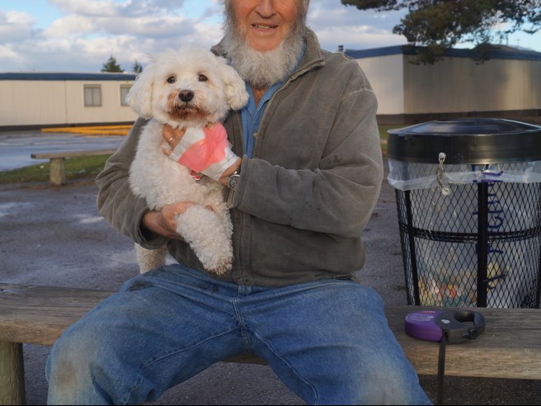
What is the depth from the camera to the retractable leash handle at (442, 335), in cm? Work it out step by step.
Opposite edges: (441, 308), (441, 404)
Actual size across the view ≈ 33.7 cm
Size in the image = 404 - 308 = 96 px
Focal length ≈ 600 px
Distance = focal length · actual size / size in the image = 600 · 33.7 / 96 = 210.6 cm
